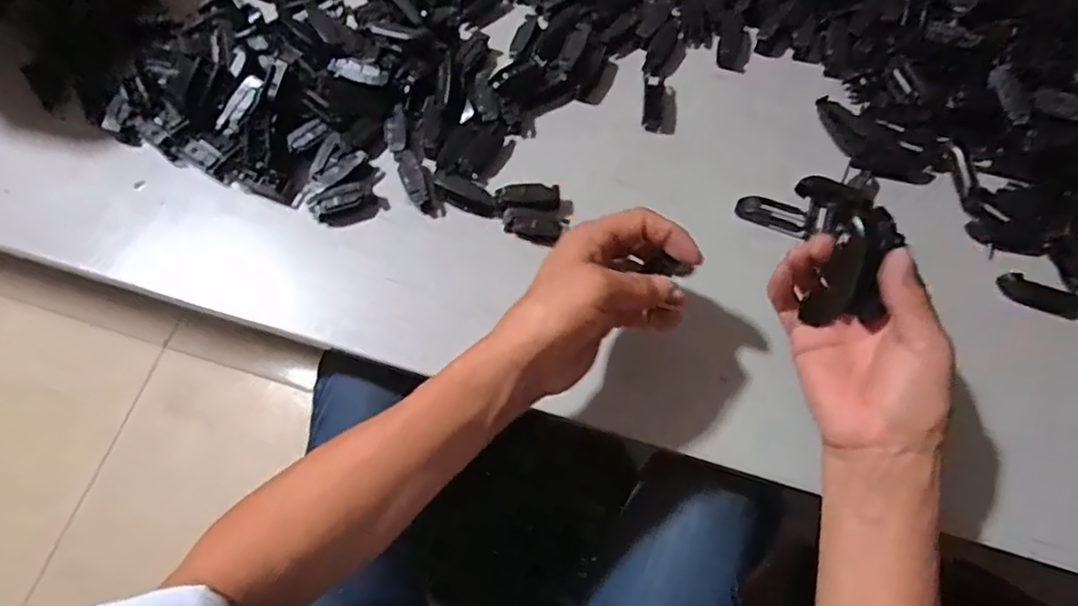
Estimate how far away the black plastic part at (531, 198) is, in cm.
44.1
